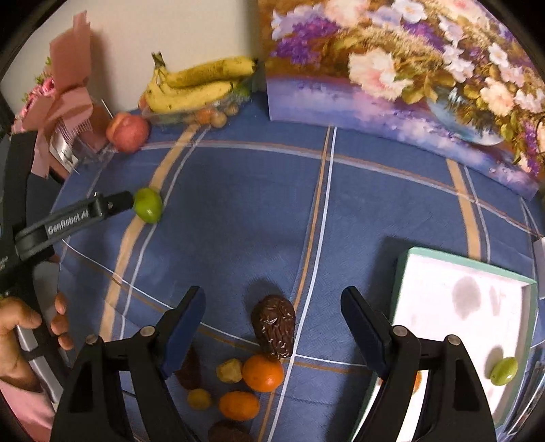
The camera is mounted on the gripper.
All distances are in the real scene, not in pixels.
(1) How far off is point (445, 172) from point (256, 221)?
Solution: Around 28 cm, point to point.
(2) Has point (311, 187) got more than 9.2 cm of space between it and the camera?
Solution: yes
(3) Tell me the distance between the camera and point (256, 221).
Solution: The camera is 22 cm from point (256, 221).
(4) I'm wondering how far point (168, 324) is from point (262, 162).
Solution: Close to 22 cm.
